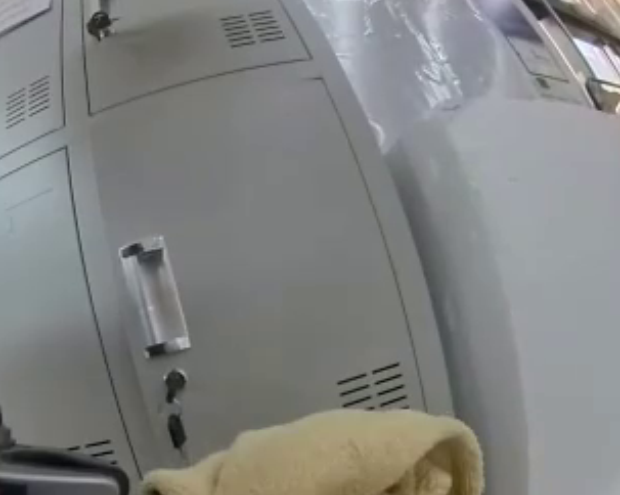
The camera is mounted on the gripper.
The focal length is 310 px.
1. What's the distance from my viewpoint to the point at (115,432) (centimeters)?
approximately 21.5 cm
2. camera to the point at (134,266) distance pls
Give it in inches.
approximately 9.9 in
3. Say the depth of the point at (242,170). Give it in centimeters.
approximately 30.5 cm
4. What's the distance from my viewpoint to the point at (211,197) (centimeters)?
approximately 29.0 cm
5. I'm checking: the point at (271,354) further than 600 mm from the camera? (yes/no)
no
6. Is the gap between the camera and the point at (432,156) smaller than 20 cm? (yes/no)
no
